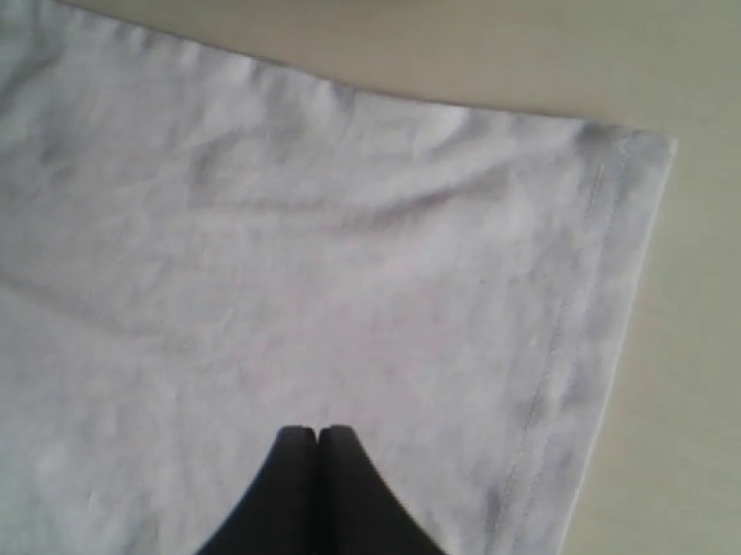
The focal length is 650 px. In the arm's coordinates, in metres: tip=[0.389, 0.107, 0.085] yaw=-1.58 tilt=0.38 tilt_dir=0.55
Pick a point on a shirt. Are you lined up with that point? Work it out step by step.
Shirt: at (225, 266)
Going straight down, the gripper lands at: (369, 377)
Error right in the picture: about -0.052 m
Error up in the picture: about 0.037 m
Picture right, in the arm's axes = (cos(yaw), sin(yaw)) = (cos(-1.58), sin(-1.58)) = (-0.009, -1.000)
Picture up, in the arm's axes = (-sin(yaw), cos(yaw)) = (1.000, -0.009)
Move = error right * picture right + error up * picture up = -0.052 * (-0.009, -1.000) + 0.037 * (1.000, -0.009) = (0.037, 0.052) m
Target = tip + move = (0.389, 0.107) + (0.037, 0.052) = (0.426, 0.159) m
Length of the move = sqrt(0.037^2 + 0.052^2) = 0.064 m
Lined up (within 0.02 m)? 0.064 >= 0.02, so no
